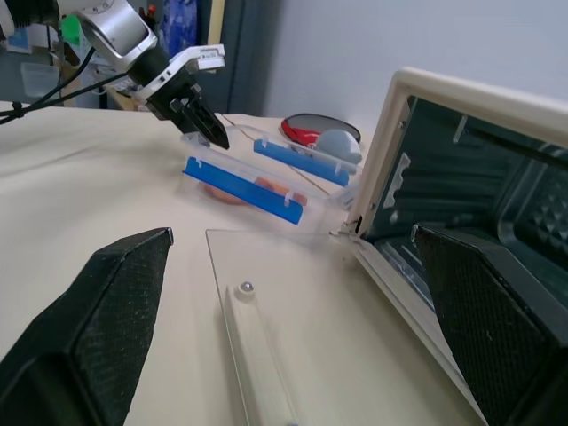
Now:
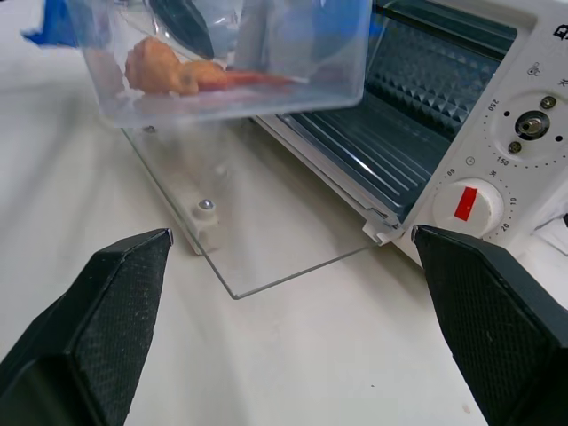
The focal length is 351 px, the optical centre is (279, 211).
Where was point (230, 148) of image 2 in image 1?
[337, 307]
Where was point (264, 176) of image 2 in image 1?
[375, 359]
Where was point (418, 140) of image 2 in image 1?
out of view
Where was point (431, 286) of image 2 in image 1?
on the gripper
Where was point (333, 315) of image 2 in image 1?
out of view
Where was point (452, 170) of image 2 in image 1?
out of view
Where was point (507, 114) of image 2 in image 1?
out of view
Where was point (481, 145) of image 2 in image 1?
out of view
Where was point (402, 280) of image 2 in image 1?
out of view
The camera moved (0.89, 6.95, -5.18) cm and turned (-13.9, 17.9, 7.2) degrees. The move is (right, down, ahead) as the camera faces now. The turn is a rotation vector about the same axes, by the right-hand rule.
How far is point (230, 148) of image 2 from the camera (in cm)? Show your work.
In image 1: (337, 307)
Lens distortion: small
Corrected for the turn = (337, 307) rotated by (13.9, -17.9, -7.2) degrees = (232, 218)
Disparity in y = 218 − 148 = 70 px
Pixels from centre = 218 − 211 = 7 px
Depth = (focal length × move down − pixels from centre × move ahead) ÷ disparity = (351 × 6.95 − 7 × (-5.18)) ÷ 70 = (2439.45 − (-36.26)) ÷ 70 = 2475.71 ÷ 70 = 35.4 cm
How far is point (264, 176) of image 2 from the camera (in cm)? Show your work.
In image 1: (375, 359)
Lens distortion: small
Corrected for the turn = (375, 359) rotated by (13.9, -17.9, -7.2) degrees = (271, 257)
Disparity in y = 257 − 176 = 81 px
Pixels from centre = 257 − 211 = 46 px
Depth = (focal length × move down − pixels from centre × move ahead) ÷ disparity = (351 × 6.95 − 46 × (-5.18)) ÷ 81 = (2439.45 − (-238.28)) ÷ 81 = 2677.73 ÷ 81 = 33.1 cm
